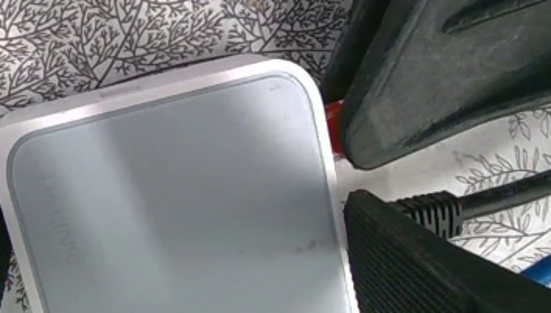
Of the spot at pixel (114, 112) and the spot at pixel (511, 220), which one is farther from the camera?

The spot at pixel (511, 220)

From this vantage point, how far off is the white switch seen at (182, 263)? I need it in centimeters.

14.3 centimeters

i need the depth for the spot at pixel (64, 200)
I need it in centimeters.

13.1 centimeters

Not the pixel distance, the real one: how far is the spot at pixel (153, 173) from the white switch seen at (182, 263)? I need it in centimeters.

2.1 centimeters

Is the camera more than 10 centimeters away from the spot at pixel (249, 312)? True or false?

True

